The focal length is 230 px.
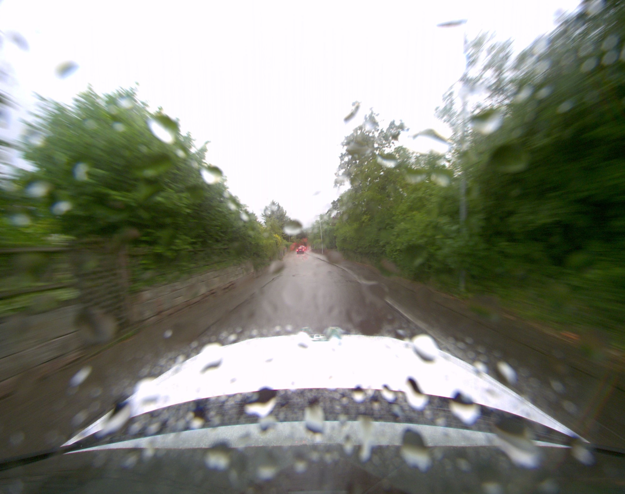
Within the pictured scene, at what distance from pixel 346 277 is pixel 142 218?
8.23m

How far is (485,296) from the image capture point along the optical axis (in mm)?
4926

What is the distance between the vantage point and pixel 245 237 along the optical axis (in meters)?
10.3

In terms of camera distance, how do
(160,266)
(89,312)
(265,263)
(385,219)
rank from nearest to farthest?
(89,312) < (160,266) < (385,219) < (265,263)

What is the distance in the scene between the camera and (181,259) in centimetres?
608

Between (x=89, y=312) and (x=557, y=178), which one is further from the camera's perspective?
(x=89, y=312)

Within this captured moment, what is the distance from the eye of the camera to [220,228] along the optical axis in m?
9.51

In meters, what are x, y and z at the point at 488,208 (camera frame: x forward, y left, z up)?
(4.82, -3.54, 0.76)

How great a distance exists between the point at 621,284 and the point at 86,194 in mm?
8465

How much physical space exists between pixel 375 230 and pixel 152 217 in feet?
29.4

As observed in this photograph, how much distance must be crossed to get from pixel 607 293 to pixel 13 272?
23.8ft

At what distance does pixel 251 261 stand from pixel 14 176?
9131mm

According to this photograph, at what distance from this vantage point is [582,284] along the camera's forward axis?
3.48 meters

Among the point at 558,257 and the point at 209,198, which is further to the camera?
the point at 209,198

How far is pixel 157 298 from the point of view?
4802 millimetres

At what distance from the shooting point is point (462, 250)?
468cm

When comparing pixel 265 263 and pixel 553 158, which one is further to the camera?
pixel 265 263

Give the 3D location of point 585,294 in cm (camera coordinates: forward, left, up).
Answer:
(299, -344, -61)

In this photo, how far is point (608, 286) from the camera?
2967mm

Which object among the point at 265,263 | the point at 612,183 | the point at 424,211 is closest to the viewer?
the point at 612,183

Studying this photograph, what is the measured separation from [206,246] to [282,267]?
12.4 meters

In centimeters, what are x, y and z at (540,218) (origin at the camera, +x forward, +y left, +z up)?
(316, -302, 37)

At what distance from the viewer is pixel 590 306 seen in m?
3.04
